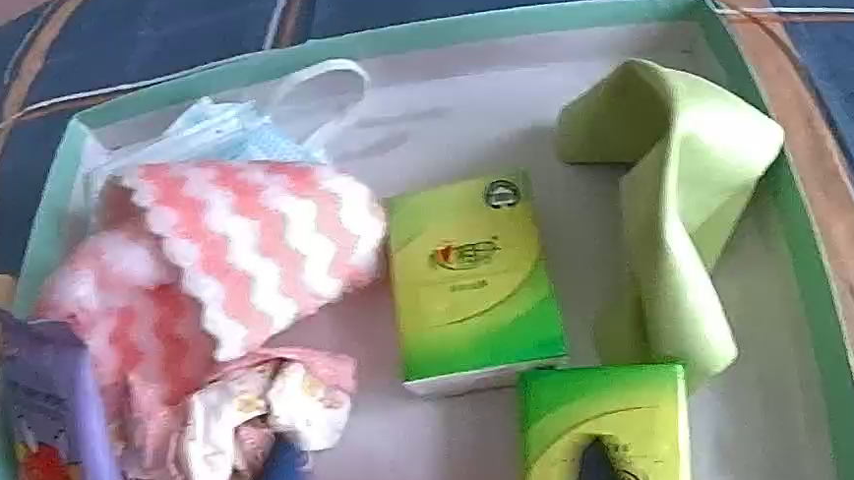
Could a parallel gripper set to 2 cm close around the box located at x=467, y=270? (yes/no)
No
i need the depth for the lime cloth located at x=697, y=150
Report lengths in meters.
0.142 m
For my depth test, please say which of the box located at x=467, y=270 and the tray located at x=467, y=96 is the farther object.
The tray
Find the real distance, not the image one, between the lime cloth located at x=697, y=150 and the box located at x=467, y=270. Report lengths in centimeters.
7.4 cm
